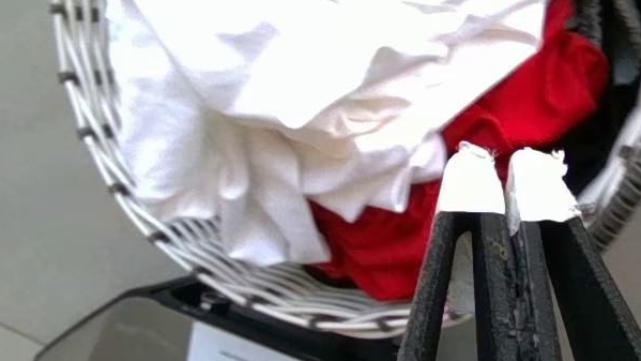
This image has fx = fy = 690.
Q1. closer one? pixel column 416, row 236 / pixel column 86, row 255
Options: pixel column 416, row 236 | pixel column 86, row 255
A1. pixel column 416, row 236

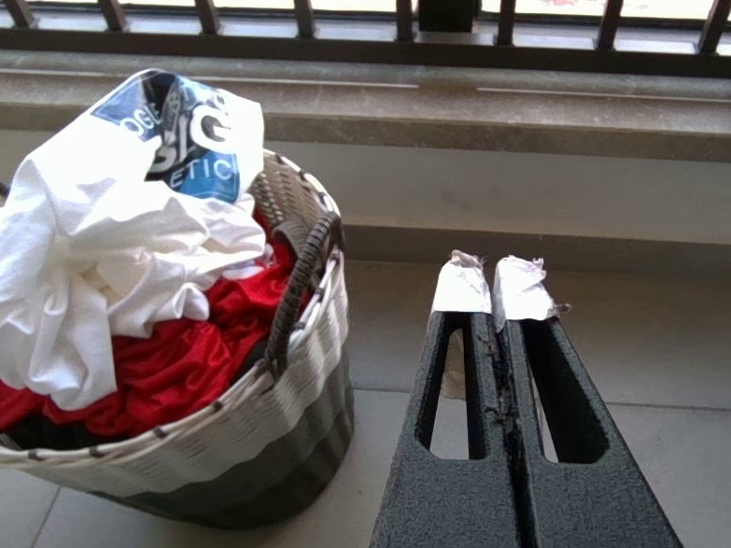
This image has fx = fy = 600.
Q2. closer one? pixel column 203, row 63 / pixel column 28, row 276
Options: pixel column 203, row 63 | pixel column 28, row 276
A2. pixel column 28, row 276

